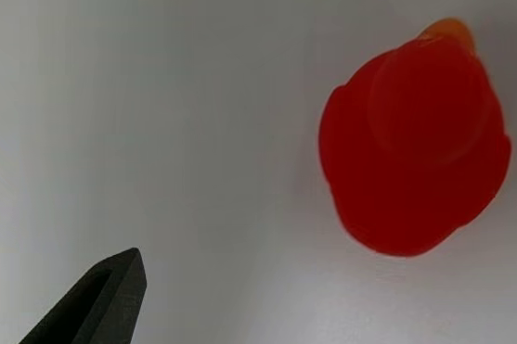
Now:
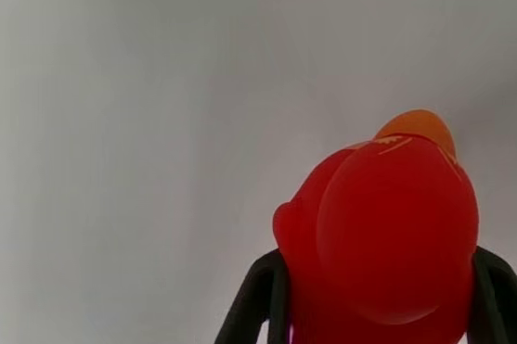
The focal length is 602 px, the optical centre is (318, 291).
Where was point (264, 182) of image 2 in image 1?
[335, 52]
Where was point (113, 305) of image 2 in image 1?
[182, 166]
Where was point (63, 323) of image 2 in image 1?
[133, 181]
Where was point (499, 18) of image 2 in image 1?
out of view
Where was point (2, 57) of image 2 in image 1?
out of view
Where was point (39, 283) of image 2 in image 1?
[112, 141]
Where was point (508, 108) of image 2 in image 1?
out of view
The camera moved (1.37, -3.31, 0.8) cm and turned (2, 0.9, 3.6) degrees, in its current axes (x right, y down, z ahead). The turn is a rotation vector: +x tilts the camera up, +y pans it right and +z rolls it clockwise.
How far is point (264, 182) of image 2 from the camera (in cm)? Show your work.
Same point in image 1: (335, 52)
Lens distortion: small
Without the rotation = (335, 52) rotated by (-2, -0.9, -3.6) degrees = (311, 76)
Shift in y = 76 - 182 = -106 px
Pixels from centre = 76 - 291 = -215 px
Depth = (focal length * move down - pixels from centre * move ahead) / shift = (602 * (-3.31) - (-215) * 0.8) / (-106) = (-1992.62 - (-172)) / (-106) = -1820.62 / (-106) = 17.2 cm
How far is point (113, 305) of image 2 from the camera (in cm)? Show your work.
Same point in image 1: (182, 166)
Lens distortion: small
Without the rotation = (182, 166) rotated by (-2, -0.9, -3.6) degrees = (166, 196)
Shift in y = 196 - 305 = -109 px
Pixels from centre = 196 - 291 = -95 px
Depth = (focal length * move down - pixels from centre * move ahead) / shift = (602 * (-3.31) - (-95) * 0.8) / (-109) = (-1992.62 - (-76)) / (-109) = -1916.62 / (-109) = 17.6 cm
